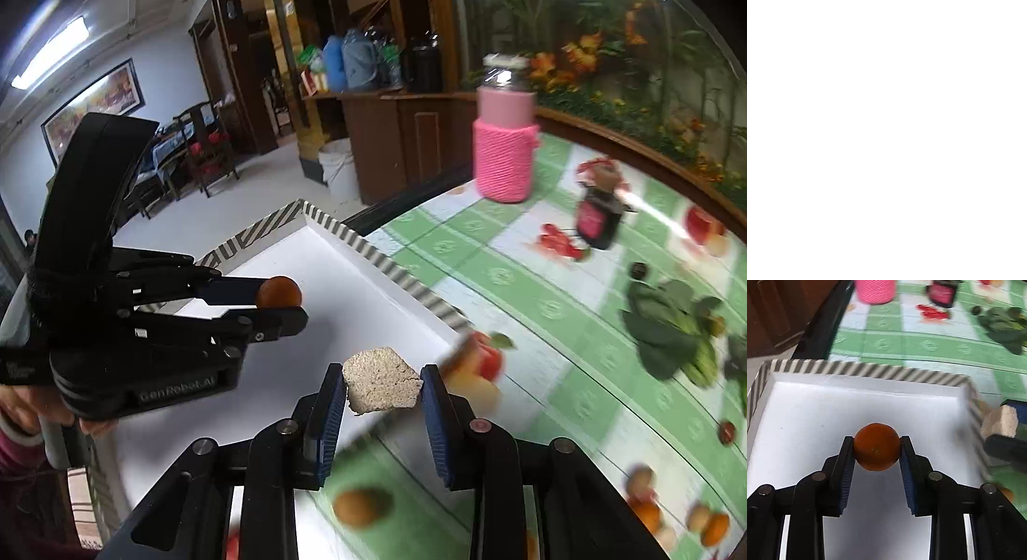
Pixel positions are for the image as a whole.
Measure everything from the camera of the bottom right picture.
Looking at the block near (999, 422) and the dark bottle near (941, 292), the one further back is the dark bottle.
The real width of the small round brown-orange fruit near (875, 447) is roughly 3 cm.
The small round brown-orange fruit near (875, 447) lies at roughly 10 cm from the camera.
